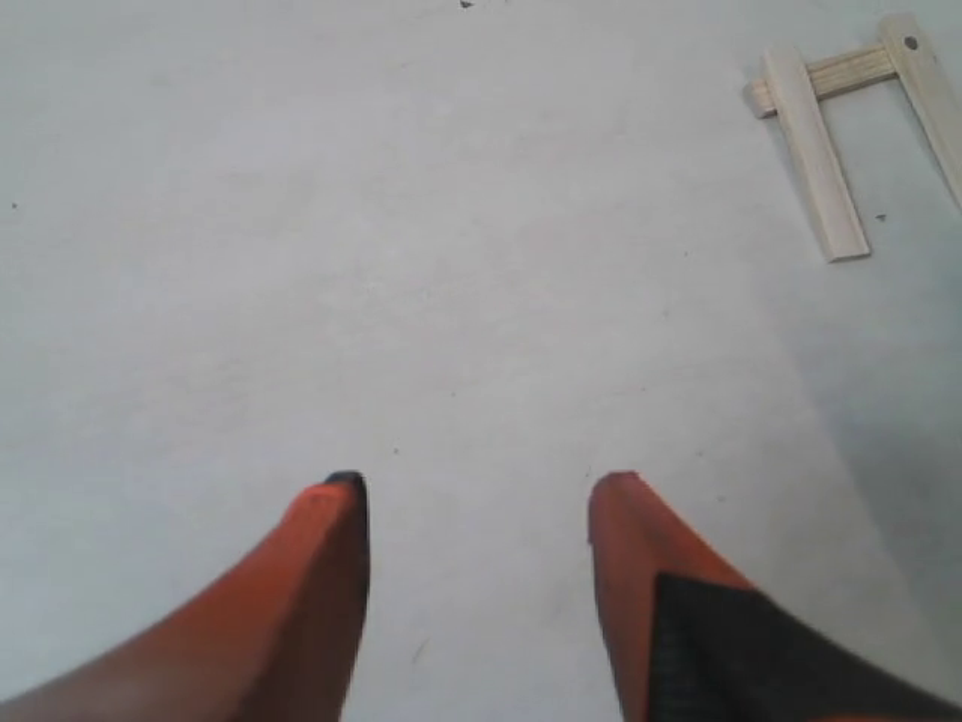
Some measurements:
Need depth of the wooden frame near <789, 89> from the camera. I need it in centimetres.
36.4 cm
